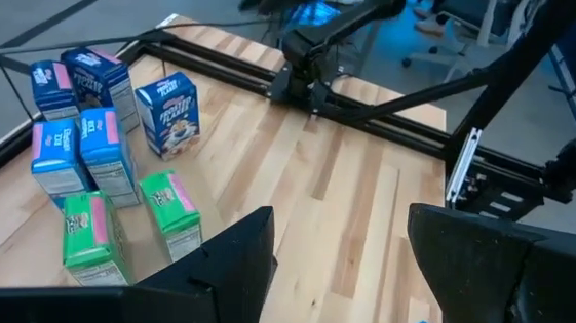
Please report the distance between the fingertips and the boxes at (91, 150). In meters, please. Digits only. 0.373
